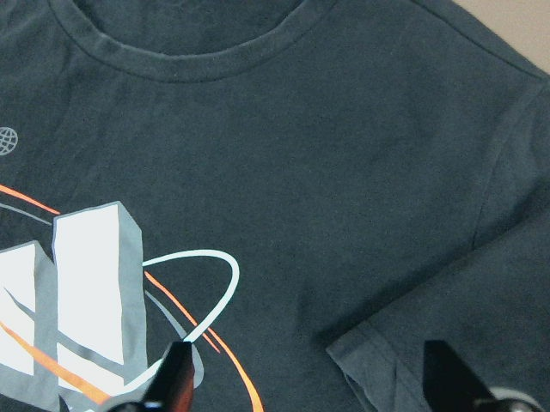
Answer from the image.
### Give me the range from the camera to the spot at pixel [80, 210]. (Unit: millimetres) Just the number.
217

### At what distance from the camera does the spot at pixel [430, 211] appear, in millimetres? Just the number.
206

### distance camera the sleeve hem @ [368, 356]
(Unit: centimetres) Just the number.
18.6

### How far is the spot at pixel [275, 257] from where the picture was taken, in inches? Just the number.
8.2

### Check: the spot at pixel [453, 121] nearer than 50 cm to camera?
Yes.

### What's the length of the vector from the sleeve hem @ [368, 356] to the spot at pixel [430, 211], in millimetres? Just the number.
80

